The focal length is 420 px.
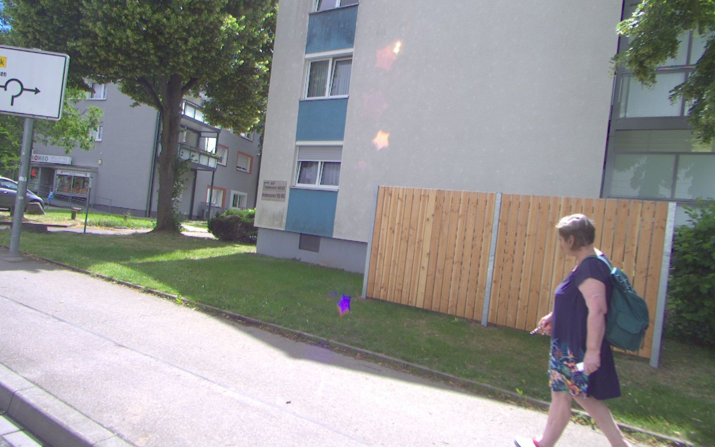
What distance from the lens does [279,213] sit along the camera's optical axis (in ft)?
43.6

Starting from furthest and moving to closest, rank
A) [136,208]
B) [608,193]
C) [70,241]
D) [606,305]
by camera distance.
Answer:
[136,208]
[70,241]
[608,193]
[606,305]

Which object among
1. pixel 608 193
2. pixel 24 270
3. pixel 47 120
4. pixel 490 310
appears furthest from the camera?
pixel 608 193

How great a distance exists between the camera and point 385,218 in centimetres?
729

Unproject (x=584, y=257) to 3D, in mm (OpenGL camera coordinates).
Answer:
(1573, -228, -2970)

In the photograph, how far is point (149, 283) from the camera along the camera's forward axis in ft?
22.5

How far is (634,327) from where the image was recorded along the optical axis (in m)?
2.71

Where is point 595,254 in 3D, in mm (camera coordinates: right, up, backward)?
(1632, -205, -2940)

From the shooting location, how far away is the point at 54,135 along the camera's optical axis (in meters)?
17.0

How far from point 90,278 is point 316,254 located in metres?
6.42

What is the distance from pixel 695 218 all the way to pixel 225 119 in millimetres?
17562

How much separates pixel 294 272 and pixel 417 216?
3725mm

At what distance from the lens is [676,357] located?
19.5ft

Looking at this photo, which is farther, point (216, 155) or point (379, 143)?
point (216, 155)

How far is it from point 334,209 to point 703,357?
28.3 ft

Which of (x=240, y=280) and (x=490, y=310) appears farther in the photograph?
(x=240, y=280)

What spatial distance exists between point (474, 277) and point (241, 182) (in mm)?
32760

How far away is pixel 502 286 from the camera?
6277 mm

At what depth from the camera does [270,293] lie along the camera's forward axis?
7003 mm

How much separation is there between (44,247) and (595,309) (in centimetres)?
1111

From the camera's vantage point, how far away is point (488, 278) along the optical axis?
637cm

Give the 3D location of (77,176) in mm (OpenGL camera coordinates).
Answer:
(-19321, 3116, -28736)
